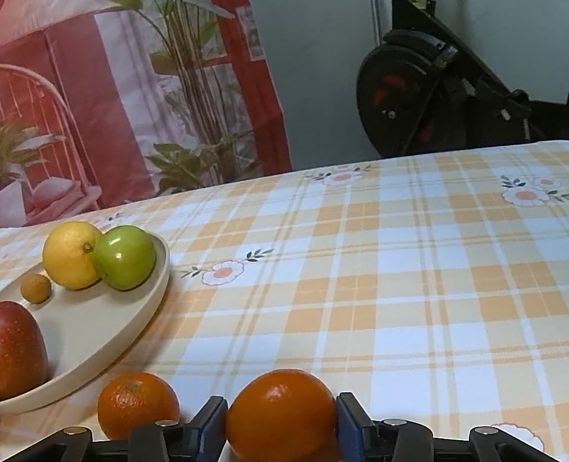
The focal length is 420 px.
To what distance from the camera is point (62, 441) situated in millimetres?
74

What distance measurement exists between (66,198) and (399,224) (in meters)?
0.697

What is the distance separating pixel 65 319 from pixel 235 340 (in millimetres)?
153

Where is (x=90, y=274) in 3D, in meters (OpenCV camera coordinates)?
(-0.150, 0.030, 0.301)

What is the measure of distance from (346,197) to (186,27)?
71.2 centimetres

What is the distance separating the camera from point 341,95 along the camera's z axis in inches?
59.37

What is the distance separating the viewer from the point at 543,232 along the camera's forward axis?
0.798 feet

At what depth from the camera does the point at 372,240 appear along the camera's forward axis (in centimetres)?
28.2

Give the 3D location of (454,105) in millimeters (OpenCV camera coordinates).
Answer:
(479, -374, 1098)

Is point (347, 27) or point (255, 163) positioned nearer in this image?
point (255, 163)

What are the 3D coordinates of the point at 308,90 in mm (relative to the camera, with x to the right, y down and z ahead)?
(84, -512, 1461)

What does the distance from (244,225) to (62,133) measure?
0.579m

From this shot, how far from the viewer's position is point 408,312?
0.210 m

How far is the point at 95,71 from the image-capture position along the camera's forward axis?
743 millimetres

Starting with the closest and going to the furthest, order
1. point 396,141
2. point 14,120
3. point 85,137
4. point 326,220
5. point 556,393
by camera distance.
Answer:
1. point 556,393
2. point 326,220
3. point 14,120
4. point 85,137
5. point 396,141

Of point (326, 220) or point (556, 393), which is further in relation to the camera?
point (326, 220)

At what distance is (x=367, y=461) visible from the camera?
90 millimetres

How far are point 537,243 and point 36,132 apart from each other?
802mm

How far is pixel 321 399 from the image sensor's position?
126 millimetres

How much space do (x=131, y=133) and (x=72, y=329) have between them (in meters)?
0.647

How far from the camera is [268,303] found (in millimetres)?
247

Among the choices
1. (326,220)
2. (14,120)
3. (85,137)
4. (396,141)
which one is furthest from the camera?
(396,141)

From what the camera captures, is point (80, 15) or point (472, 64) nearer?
point (80, 15)
